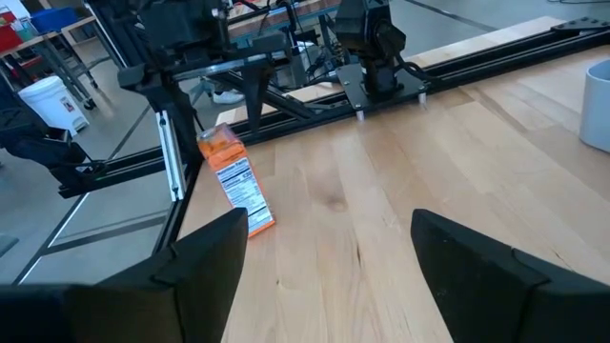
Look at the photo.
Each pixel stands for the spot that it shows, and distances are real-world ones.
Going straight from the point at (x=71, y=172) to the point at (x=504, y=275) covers 70.2 cm.
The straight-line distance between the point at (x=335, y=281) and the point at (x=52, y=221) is 273.8 cm.
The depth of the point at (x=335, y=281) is 30.4 cm.
